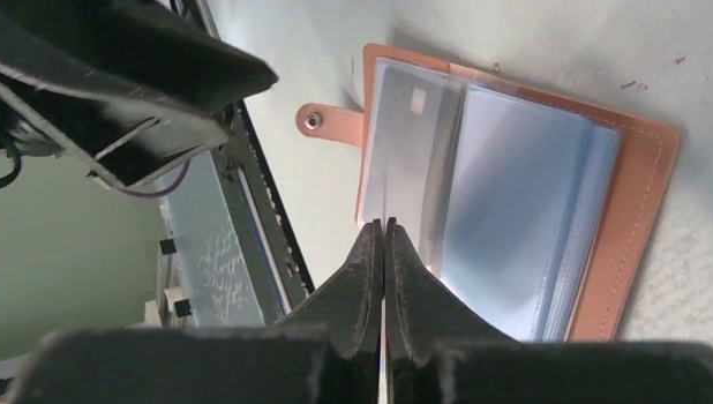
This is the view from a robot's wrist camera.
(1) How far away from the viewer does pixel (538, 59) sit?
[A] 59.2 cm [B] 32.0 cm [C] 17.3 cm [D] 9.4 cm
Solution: C
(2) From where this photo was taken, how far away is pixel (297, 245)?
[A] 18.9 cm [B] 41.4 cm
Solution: B
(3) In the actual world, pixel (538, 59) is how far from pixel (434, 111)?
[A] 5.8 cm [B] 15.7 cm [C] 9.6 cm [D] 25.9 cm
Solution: A
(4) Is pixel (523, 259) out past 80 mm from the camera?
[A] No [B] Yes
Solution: B
